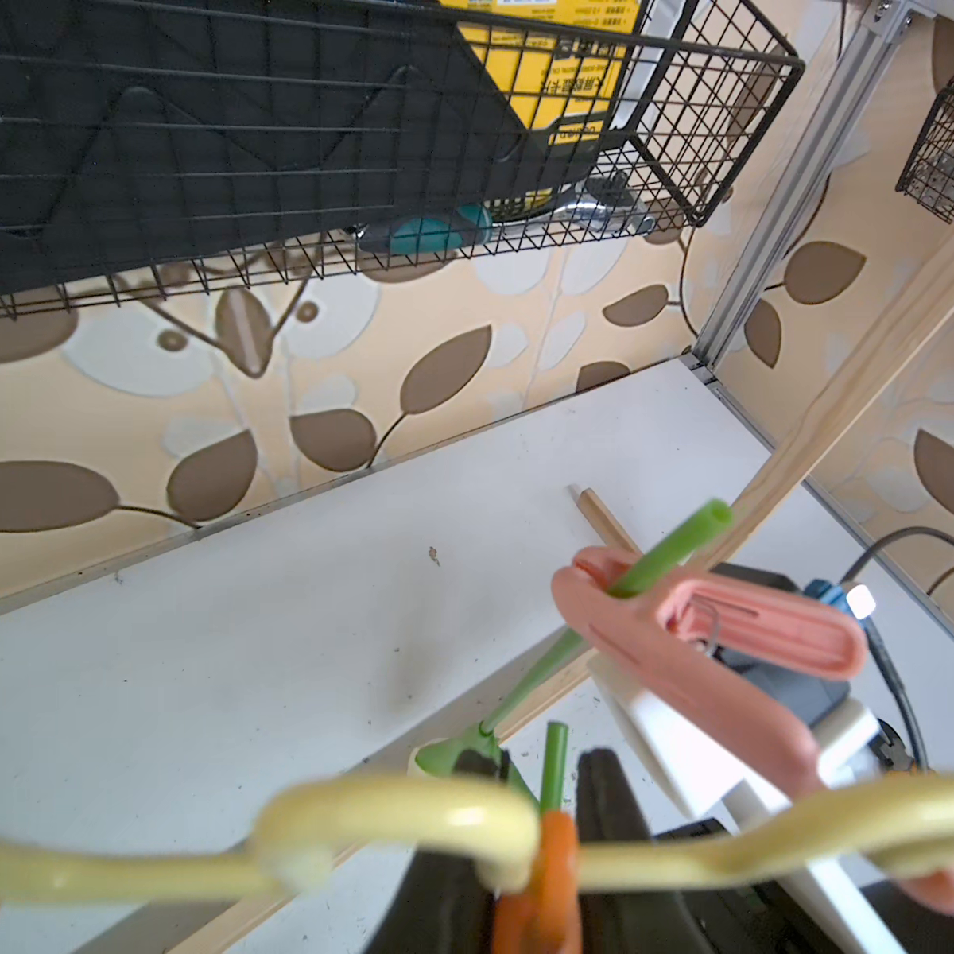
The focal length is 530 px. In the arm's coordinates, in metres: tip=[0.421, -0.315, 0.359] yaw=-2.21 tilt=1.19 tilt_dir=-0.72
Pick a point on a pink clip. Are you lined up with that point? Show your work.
Pink clip: pixel (708, 636)
Spot straight below the gripper: (429, 915)
Offset right in the image ≈ 0.041 m
Offset up in the image ≈ 0.030 m
Image right, in the arm's axes = (cos(yaw), sin(yaw)) = (cos(-2.21), sin(-2.21)) = (-0.597, -0.803)
Image up, in the arm's axes = (-sin(yaw), cos(yaw)) = (0.803, -0.597)
Move = offset right × image right + offset up × image up = 0.041 × (-0.597, -0.803) + 0.030 × (0.803, -0.597) = (0.000, -0.051) m
New position = tip + move = (0.421, -0.315) + (0.000, -0.051) = (0.421, -0.366) m
Distance to move = √(0.000² + (-0.051)²) = 0.051 m
Lined up (within 0.02 m)? 0.051 ≥ 0.02, so no
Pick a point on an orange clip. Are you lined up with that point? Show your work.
Orange clip: pixel (541, 876)
Spot straight below the gripper: (429, 915)
Offset right in the image ≈ -0.004 m
Offset up in the image ≈ -0.016 m, after correcting for the viewing angle (in raw pixels, the point is above the landing spot)
Image right, in the arm's axes = (cos(yaw), sin(yaw)) = (cos(-2.21), sin(-2.21)) = (-0.597, -0.803)
Image up, in the arm's axes = (-sin(yaw), cos(yaw)) = (0.803, -0.597)
Move = offset right × image right + offset up × image up = -0.004 × (-0.597, -0.803) + (-0.016) × (0.803, -0.597) = (-0.010, 0.013) m
New position = tip + move = (0.421, -0.315) + (-0.010, 0.013) = (0.411, -0.302) m
Distance to move = √((-0.010)² + 0.013²) = 0.016 m
Lined up (within 0.02 m)? 0.016 < 0.02, so yes
